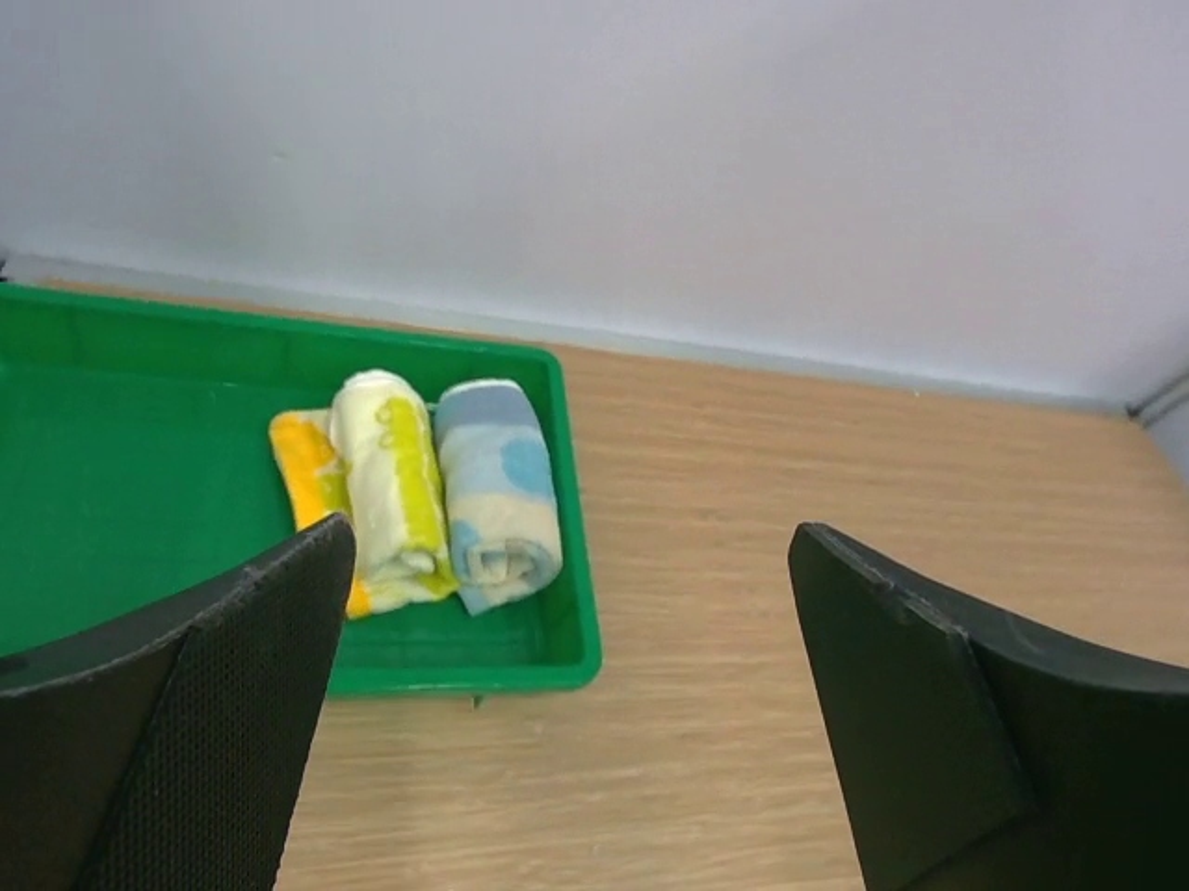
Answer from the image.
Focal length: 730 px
**Question:** How wide do my fingers need to spread to hold the towel at 502,502? Use mm.
**Answer:** 66

**Question:** Give me the depth of the green tray at 142,487. Use mm.
**Answer:** 435

**Question:** How big is the towel at 502,502 along its longest side? Use mm.
**Answer:** 144

**Question:** dist the towel at 502,502 to the green tray at 142,487? Use mm.
**Answer:** 219

